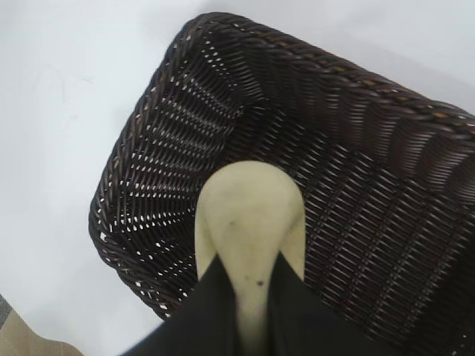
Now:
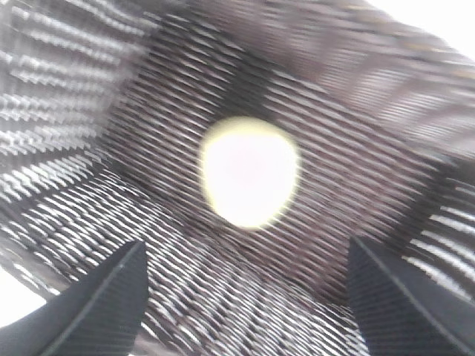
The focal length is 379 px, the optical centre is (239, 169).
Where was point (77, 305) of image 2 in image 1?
on the gripper
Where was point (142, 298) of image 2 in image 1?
on the gripper
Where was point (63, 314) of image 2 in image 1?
on the gripper
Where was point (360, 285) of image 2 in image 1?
on the gripper
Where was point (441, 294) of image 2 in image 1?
on the gripper
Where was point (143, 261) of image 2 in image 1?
on the gripper
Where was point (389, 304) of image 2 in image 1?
on the gripper
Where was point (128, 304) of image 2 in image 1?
on the gripper
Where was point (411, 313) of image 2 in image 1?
on the gripper
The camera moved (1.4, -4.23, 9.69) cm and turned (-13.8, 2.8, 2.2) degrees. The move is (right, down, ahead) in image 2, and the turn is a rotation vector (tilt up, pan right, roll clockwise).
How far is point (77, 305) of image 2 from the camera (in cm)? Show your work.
In image 1: it moves with the camera, so can't triangulate
Estimated depth ≈ 8.2 cm
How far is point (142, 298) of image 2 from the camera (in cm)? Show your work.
In image 1: it moves with the camera, so can't triangulate
Estimated depth ≈ 11.5 cm
